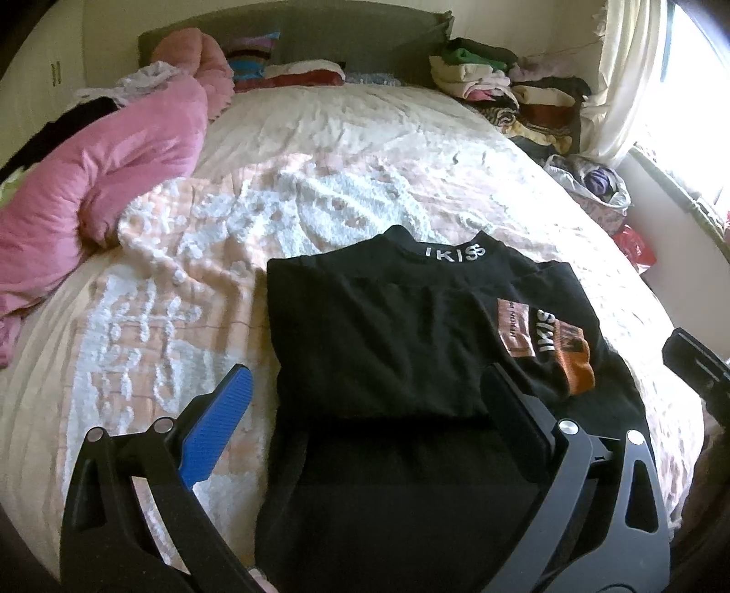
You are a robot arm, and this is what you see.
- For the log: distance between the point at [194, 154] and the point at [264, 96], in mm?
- 800 mm
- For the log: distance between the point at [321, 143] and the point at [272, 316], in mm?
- 495 mm
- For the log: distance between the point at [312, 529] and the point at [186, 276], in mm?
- 271 mm
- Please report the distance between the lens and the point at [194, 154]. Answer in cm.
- 43.9 cm
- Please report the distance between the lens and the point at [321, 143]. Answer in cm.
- 57.7 cm
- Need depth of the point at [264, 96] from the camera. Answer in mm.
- 971 mm
